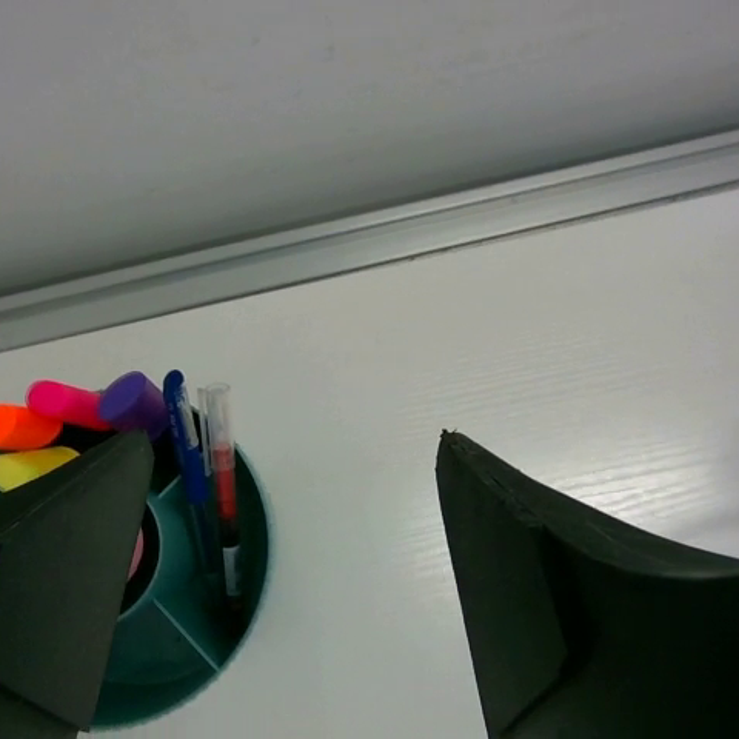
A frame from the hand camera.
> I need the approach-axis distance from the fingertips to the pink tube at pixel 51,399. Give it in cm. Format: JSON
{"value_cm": 7}
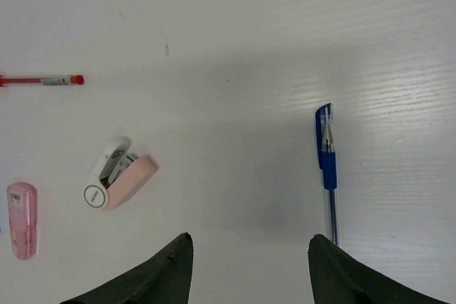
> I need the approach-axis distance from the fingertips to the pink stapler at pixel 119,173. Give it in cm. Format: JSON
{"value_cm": 12}
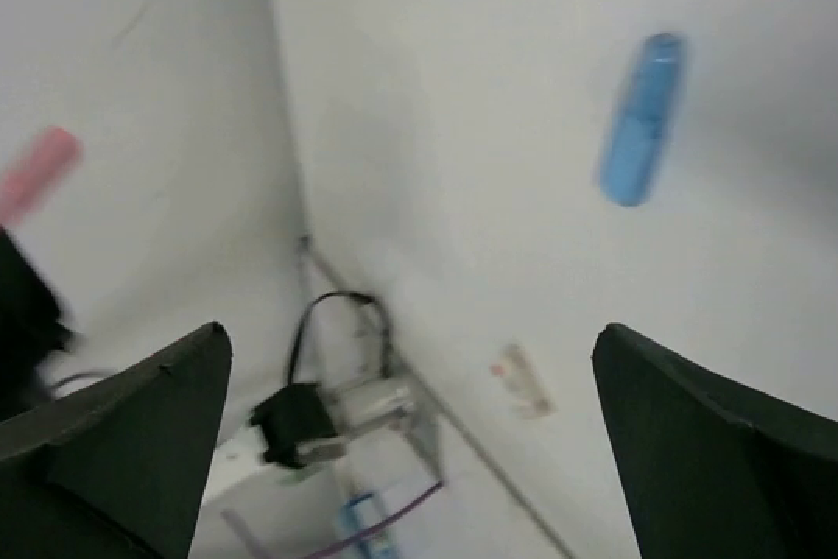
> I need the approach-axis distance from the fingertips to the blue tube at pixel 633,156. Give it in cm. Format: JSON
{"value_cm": 14}
